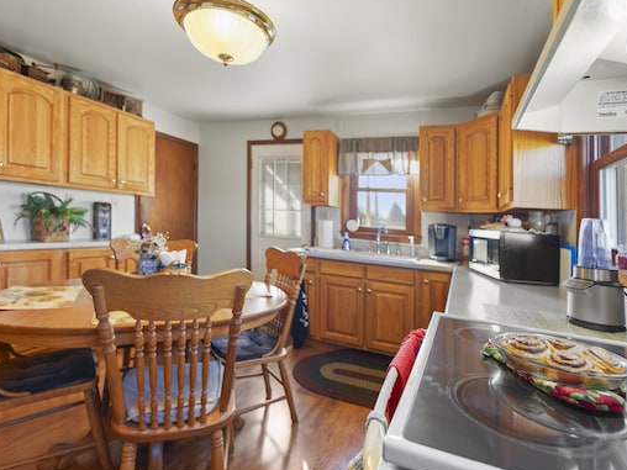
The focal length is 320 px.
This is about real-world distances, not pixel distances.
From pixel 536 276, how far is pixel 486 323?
1.10m

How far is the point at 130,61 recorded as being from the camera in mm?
2722

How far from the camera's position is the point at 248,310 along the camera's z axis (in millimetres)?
1429

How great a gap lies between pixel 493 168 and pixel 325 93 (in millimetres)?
1685

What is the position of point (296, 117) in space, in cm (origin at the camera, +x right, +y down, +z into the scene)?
(-18, -140, 388)

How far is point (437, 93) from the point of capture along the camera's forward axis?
2.95m

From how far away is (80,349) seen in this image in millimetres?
1648

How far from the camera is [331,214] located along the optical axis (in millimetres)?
3741

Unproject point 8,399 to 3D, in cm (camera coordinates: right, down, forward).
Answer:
(-116, 63, 130)

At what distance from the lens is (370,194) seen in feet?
11.8

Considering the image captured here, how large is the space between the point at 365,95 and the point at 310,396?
2.67m

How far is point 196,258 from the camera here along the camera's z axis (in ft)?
14.6

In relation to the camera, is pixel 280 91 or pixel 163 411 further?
pixel 280 91

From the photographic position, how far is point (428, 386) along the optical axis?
0.60 metres

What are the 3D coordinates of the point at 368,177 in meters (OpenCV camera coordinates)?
(0.63, -0.65, 3.60)

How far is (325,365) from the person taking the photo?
2.60 m

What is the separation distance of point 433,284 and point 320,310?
108 cm

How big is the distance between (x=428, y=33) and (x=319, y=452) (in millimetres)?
2558

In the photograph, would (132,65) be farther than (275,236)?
No

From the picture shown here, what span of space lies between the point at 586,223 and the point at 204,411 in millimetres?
1620

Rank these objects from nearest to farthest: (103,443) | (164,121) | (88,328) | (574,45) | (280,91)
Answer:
(574,45), (88,328), (103,443), (280,91), (164,121)

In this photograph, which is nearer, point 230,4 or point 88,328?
point 88,328

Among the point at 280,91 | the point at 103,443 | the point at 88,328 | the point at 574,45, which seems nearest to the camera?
the point at 574,45
